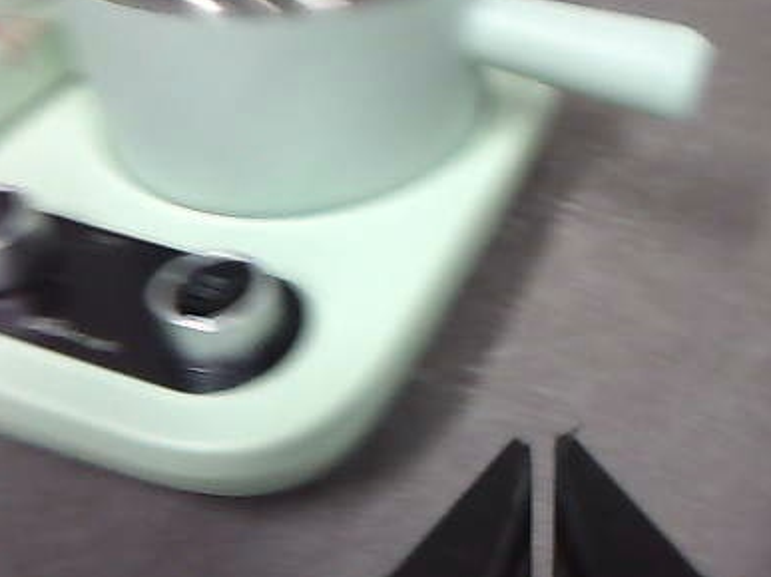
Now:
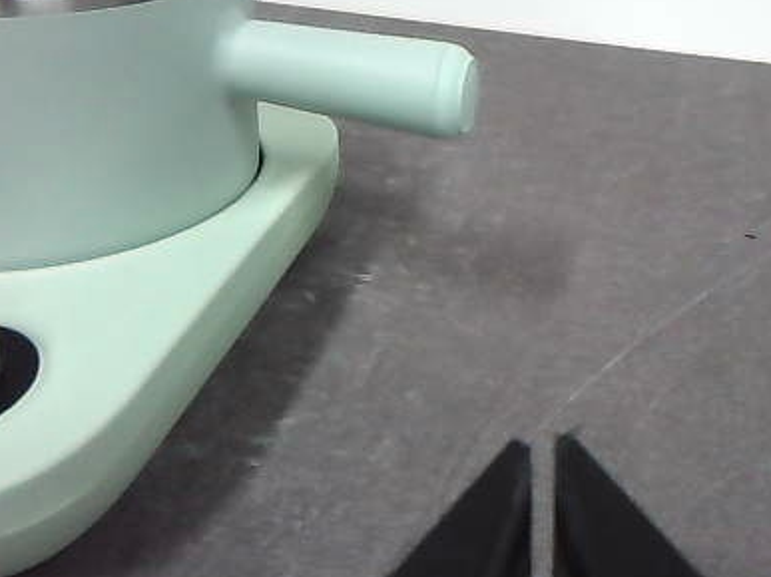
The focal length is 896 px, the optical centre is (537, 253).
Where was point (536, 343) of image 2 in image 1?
[728, 291]
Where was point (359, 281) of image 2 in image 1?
[564, 210]
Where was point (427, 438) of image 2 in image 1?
[622, 382]
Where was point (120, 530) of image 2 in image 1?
[370, 441]
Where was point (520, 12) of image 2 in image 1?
out of view
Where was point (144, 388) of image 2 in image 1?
[396, 346]
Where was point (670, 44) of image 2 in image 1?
out of view
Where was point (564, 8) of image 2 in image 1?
out of view
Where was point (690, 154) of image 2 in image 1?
out of view
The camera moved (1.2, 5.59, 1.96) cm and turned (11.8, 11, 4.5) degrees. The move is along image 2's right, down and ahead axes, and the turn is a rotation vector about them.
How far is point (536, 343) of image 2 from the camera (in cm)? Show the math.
Match in image 1: (728, 291)
Lens distortion: small
With the camera's turn undone = (728, 291) rotated by (-11.8, -11, -4.5) degrees = (565, 469)
Parallax in y = 469 − 343 = 126 px
Pixels from centre = 469 − 253 = 216 px
Depth = (focal length × move down − pixels from centre × move ahead) ÷ parallax = (896 × 5.59 − 216 × 1.96) ÷ 126 = (5008.64 − 423.36) ÷ 126 = 4585.28 ÷ 126 = 36.4 cm
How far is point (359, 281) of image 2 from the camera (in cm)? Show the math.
Match in image 1: (564, 210)
Lens distortion: small
With the camera's turn undone = (564, 210) rotated by (-11.8, -11, -4.5) degrees = (393, 402)
Parallax in y = 402 − 281 = 121 px
Pixels from centre = 402 − 253 = 149 px
Depth = (focal length × move down − pixels from centre × move ahead) ÷ parallax = (896 × 5.59 − 149 × 1.96) ÷ 121 = (5008.64 − 292.04) ÷ 121 = 4716.6 ÷ 121 = 39.0 cm
